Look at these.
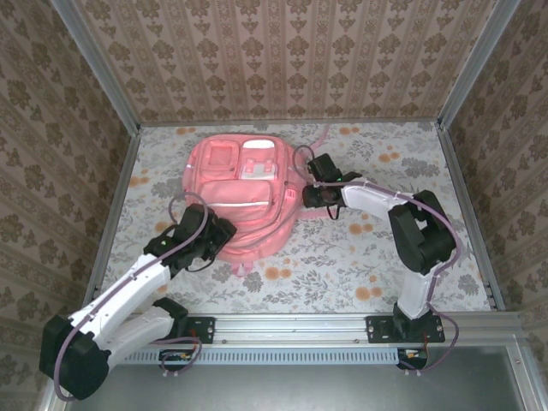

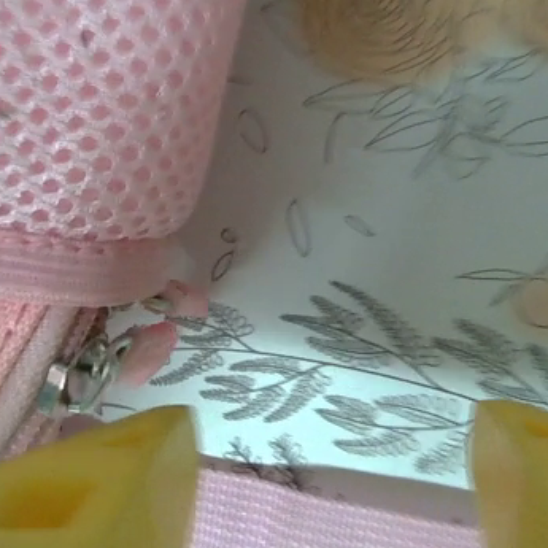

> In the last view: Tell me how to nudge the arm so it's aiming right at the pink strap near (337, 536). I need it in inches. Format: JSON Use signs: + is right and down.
{"right_in": 0.1, "down_in": 2.1}
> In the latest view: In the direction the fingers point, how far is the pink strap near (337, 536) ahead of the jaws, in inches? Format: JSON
{"answer_in": 0.9}
